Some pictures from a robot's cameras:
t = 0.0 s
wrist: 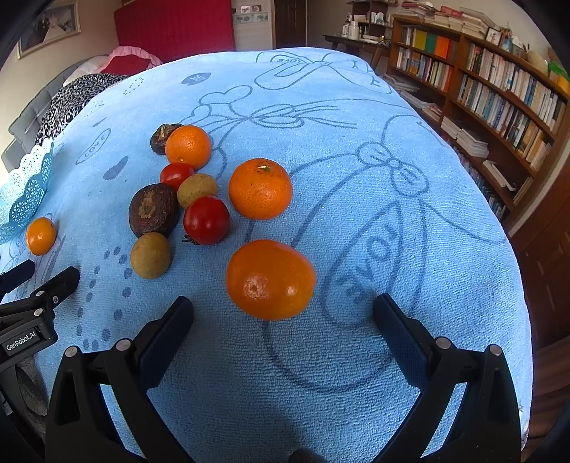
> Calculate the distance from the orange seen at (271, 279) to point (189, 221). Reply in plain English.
roughly 6.1 cm
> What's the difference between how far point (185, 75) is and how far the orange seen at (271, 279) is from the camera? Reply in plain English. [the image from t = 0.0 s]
It's 26.2 cm deeper.
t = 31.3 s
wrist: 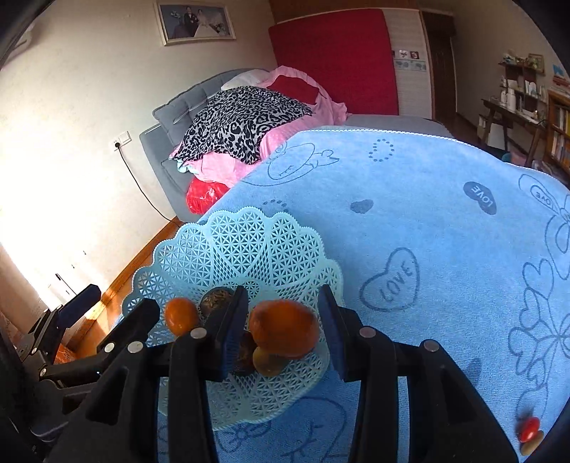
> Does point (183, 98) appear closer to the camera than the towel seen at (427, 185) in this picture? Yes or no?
no
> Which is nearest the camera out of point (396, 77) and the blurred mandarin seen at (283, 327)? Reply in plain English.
That would be the blurred mandarin seen at (283, 327).
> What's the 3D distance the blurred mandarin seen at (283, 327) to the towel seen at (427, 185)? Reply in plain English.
Looks like 30.4 cm.
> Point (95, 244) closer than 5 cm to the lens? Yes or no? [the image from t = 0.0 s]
no
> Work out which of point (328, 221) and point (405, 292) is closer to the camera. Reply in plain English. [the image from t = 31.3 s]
It looks like point (405, 292) is nearer.
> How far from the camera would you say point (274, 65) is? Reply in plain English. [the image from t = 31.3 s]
It's 271.3 cm away.
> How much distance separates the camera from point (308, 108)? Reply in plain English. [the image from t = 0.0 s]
Around 22.6 cm.
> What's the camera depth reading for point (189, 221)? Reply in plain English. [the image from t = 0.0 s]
Somewhere near 11.5 cm.
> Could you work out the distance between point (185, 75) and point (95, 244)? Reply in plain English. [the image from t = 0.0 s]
Somewhere around 42.1 cm.
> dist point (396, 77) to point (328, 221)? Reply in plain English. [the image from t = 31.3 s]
Around 349.9 cm, point to point.
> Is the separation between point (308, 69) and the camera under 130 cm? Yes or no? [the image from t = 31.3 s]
no
